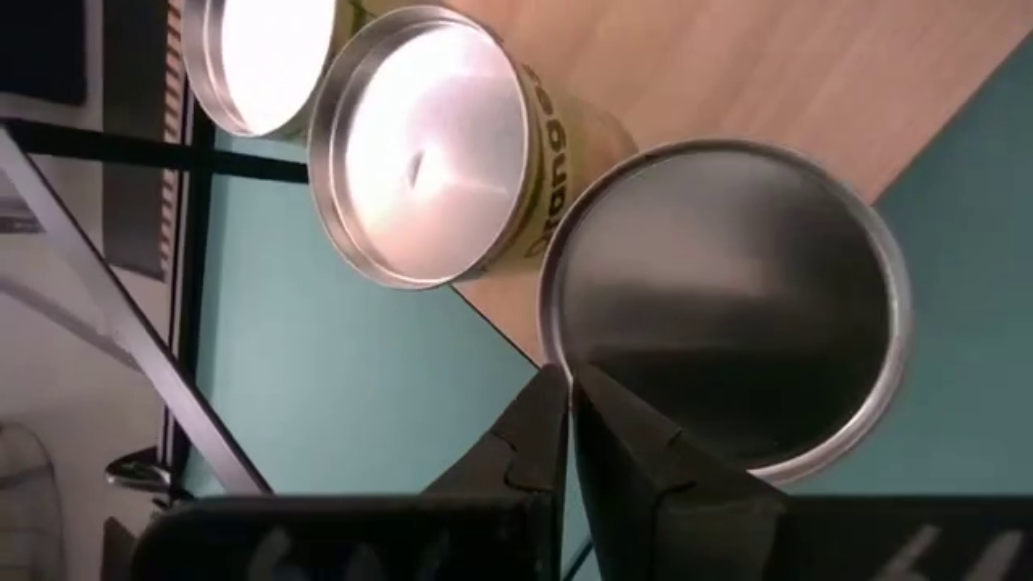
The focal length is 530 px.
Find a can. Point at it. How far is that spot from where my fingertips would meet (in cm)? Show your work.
Where the fingertips would meet: at (569, 387), depth ≈ 11.0 cm
Can: at (457, 150), depth ≈ 12.3 cm
Forward = object depth - fingertip depth = 12.3 - 11.0 = 1.3 cm
Right of the fingertips ≈ -2.5 cm
Down from the fingertips ≈ -5.3 cm
Total distance = sqrt(forward^2 + right^2 + down^2) = sqrt(1.3^2 + (-2.5)^2 + (-5.3)^2) = 6.0 cm
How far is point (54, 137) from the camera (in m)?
0.162
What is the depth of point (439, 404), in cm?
30.7
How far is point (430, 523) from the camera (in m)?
0.035
